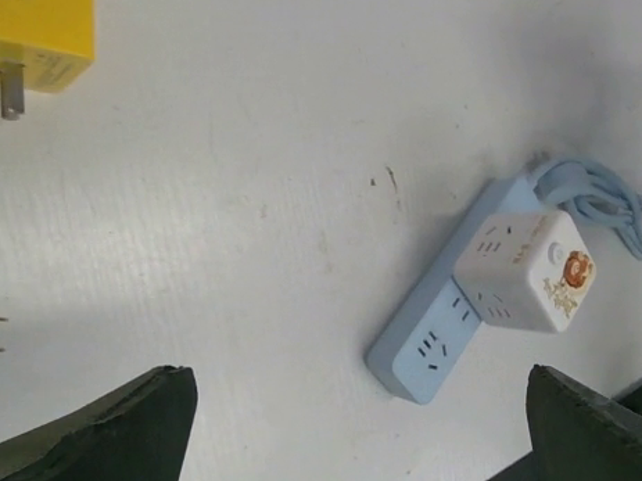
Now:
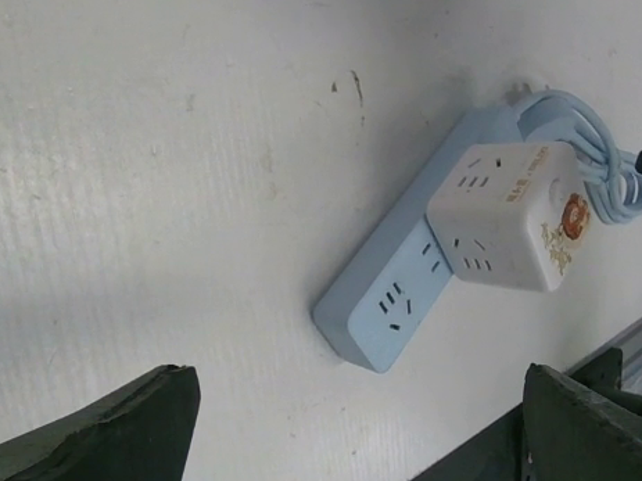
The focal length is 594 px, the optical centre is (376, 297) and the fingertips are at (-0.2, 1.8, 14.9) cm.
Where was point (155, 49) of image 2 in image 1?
[237, 177]
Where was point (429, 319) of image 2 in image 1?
[464, 359]
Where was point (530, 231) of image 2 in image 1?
[533, 286]
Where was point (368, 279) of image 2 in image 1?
[407, 330]
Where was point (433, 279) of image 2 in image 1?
[464, 326]
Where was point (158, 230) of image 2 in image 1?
[244, 305]
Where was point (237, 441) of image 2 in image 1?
[309, 463]
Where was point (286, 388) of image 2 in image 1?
[347, 420]
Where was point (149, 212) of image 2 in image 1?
[237, 292]
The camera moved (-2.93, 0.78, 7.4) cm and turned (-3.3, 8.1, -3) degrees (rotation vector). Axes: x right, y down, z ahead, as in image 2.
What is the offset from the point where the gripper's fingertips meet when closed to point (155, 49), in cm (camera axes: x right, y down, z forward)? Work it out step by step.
Match in image 1: (237, 177)
Lens distortion: small
Without the rotation = (237, 177) rotated by (3.3, -8.1, 3) degrees = (150, 125)
Disparity in y = 125 - 49 = 76 px
Pixels from centre = 125 - 297 = -172 px
Depth = (focal length * move down - pixels from centre * move ahead) / disparity = (594 * 0.78 - (-172) * 7.4) / 76 = (463.32 - (-1272.8)) / 76 = 1736.12 / 76 = 22.8 cm
Right of the camera: about -8.6 cm
Down from the camera: about -9.7 cm
From the fingertips = (right, down, depth) - fingertips = (-8.6, -9.7, 22.8) - (-0.2, 1.8, 14.9) = (-8.4, -11.5, 7.9) cm
Is that point where the fingertips would close? no
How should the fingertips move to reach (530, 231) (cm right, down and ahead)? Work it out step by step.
Match in image 1: (533, 286)
Lens distortion: small
Without the rotation = (533, 286) rotated by (3.3, -8.1, 3) degrees = (447, 258)
Disparity in x = 447 - 530 = -83 px
Pixels from centre = 447 - 376 = 71 px
Depth = (focal length * move right - pixels from centre * move ahead) / disparity = (594 * (-2.93) - 71 * 7.4) / (-83) = (-1740.42 - 525.4) / (-83) = -2265.82 / (-83) = 27.3 cm
Right of the camera = (x - centre x) * depth / focal length = (530 - 376) * 27.3 / 594 = 7.1 cm
Down from the camera = (y - centre y) * depth / focal length = (231 - 297) * 27.3 / 594 = -3.0 cm
From the fingertips = (right, down, depth) - fingertips = (7.1, -3.0, 27.3) - (-0.2, 1.8, 14.9) = (7.3, -4.8, 12.4) cm
Is that point where the fingertips would close? no
